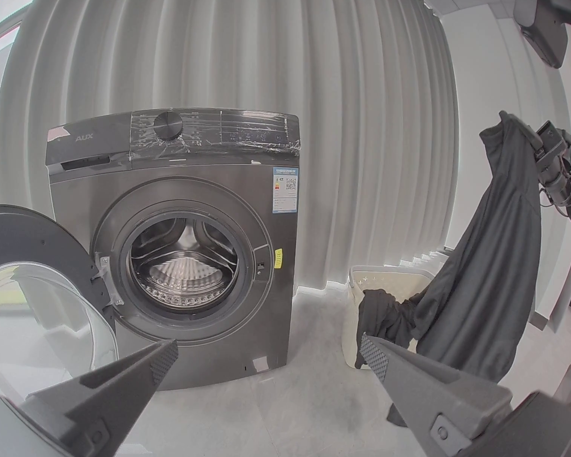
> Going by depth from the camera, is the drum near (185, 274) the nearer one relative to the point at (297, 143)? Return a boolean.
false
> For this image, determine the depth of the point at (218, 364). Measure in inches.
20.2 inches
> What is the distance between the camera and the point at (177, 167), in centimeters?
35.3 centimeters
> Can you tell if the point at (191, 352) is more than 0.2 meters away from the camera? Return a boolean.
true
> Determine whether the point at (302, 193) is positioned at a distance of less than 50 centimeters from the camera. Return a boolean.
false
